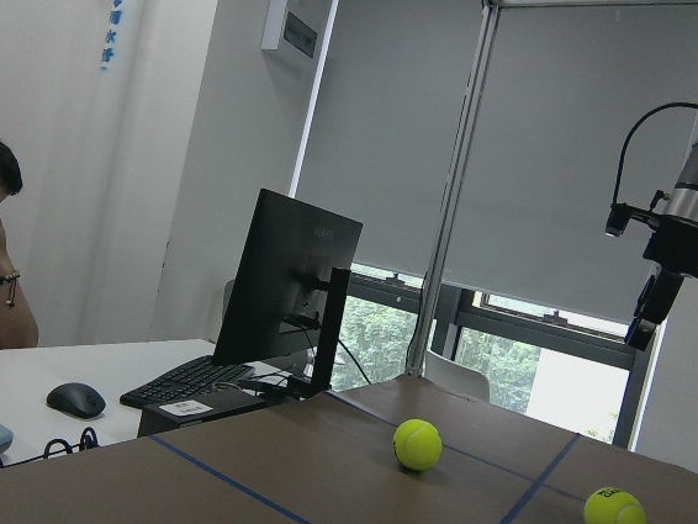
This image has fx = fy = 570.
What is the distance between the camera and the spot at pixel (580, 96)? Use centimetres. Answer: About 232.7 centimetres
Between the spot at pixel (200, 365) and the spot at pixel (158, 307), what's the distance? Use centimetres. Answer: About 88.1 centimetres
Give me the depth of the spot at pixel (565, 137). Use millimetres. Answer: About 2342 millimetres
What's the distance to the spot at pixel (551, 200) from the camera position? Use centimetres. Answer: About 235.3 centimetres
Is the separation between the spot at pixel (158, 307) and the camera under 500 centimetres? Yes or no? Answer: Yes
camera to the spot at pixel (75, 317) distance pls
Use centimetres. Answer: About 227.1 centimetres
